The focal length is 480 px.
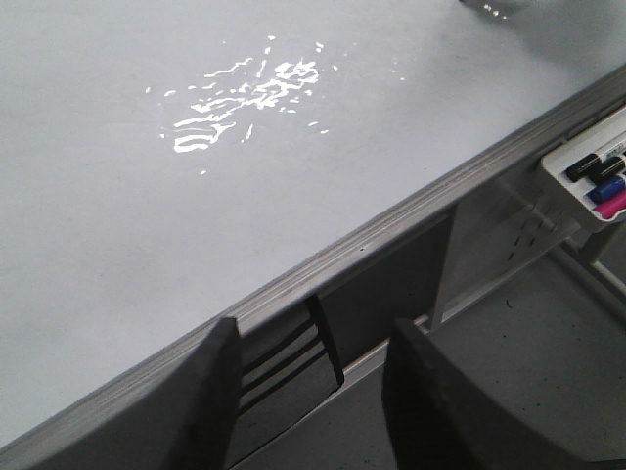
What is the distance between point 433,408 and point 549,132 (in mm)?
291

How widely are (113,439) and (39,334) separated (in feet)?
0.681

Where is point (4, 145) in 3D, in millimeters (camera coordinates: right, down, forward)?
(-140, -32, 220)

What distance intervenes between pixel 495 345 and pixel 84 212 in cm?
101.5

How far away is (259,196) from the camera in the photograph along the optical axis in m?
0.265

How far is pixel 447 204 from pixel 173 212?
167 millimetres

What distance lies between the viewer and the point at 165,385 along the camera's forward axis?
0.265 ft

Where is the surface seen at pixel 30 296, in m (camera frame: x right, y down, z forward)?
(-0.137, 0.039, 0.236)

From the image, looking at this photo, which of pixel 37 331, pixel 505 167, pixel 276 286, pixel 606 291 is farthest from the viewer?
pixel 606 291

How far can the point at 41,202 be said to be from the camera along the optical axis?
22.9cm

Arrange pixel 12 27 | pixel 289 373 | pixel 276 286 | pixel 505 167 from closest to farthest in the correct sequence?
1. pixel 12 27
2. pixel 276 286
3. pixel 505 167
4. pixel 289 373

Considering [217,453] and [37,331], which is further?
[37,331]

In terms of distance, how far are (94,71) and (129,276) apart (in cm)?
10.1

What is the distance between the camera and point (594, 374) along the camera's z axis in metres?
1.012

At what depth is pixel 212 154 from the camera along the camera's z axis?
0.252 metres

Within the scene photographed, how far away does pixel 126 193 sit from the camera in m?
0.240

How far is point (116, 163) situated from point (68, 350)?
0.098m

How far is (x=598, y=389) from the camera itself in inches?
39.19

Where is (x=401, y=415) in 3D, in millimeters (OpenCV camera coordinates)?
(18, 40, 97)

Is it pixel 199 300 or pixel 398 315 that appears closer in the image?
pixel 199 300

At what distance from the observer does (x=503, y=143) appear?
315mm

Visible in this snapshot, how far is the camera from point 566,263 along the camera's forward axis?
1.152 m

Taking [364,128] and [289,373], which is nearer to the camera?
[364,128]
